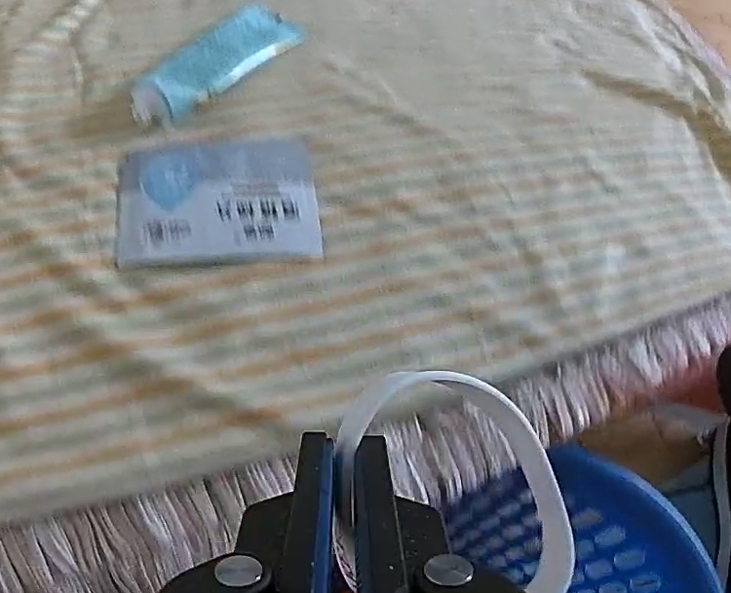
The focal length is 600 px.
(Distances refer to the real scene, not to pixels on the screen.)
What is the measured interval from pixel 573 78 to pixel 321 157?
0.563 ft

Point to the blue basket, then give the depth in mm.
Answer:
[639, 563], 274 mm

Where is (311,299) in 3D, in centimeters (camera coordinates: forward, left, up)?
(21.9, 2.0, -0.1)

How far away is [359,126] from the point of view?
0.265 meters

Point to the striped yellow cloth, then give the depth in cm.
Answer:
(435, 125), 27.4 cm

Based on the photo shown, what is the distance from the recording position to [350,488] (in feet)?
0.375

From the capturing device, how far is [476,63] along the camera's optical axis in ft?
1.017

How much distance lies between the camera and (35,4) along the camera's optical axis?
27.9 cm

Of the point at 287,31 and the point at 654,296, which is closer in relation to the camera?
the point at 654,296

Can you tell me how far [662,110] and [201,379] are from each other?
30.7 centimetres

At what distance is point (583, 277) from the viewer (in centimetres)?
24.9

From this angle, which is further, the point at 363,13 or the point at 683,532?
the point at 363,13

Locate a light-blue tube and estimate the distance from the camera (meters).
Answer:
[220,61], 0.262 meters

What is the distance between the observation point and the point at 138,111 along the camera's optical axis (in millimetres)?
237

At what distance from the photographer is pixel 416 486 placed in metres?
0.196

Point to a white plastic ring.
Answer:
[523, 449]

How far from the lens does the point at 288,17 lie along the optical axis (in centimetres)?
30.2

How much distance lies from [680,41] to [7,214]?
1.540 feet

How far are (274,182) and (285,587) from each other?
185 millimetres

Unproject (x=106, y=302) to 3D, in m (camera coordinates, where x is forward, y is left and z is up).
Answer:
(0.202, 0.093, -0.002)

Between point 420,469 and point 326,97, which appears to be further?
point 326,97

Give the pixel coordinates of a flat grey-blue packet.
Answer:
[220,217]
